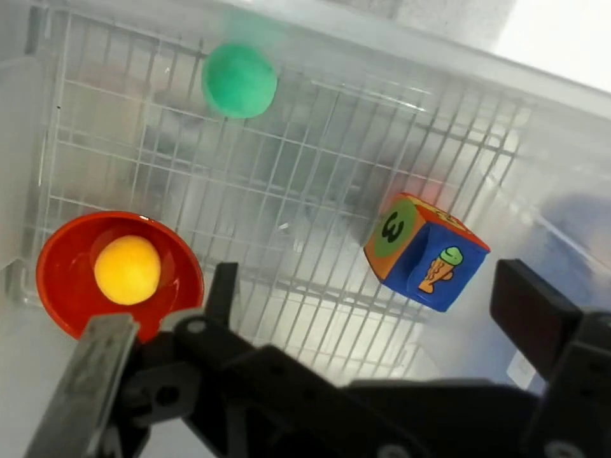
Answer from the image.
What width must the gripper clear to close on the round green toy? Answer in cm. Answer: Somewhere near 6.2 centimetres.
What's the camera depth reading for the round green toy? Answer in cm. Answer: Estimated at 37.8 centimetres.
